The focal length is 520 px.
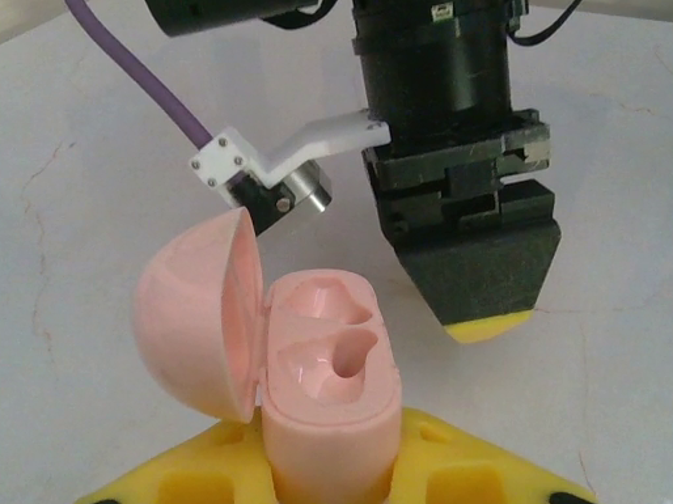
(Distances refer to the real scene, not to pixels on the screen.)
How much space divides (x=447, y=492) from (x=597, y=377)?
210mm

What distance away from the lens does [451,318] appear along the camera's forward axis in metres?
0.201

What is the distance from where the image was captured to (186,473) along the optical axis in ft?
0.222

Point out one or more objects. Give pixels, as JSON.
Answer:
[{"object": "pale pink charging case", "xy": [324, 396]}]

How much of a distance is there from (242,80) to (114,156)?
144 millimetres

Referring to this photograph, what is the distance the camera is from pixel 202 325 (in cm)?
6.4

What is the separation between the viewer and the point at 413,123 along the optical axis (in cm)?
19.0

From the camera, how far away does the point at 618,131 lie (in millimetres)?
390

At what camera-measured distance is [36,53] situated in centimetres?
52.8

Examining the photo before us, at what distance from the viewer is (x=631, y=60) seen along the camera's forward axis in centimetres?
47.0

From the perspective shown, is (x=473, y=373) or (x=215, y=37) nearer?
(x=473, y=373)

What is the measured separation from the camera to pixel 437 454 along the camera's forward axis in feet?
0.233

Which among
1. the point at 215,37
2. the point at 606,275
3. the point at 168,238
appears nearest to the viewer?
the point at 606,275

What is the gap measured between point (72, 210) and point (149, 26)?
31.4 cm

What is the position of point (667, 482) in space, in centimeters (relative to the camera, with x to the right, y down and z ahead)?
(13.6, 9.5, 21.3)

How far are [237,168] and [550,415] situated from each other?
0.176 m

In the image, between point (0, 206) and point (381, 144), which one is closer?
point (381, 144)

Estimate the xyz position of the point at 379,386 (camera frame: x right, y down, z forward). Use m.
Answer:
(0.006, 0.019, 0.072)
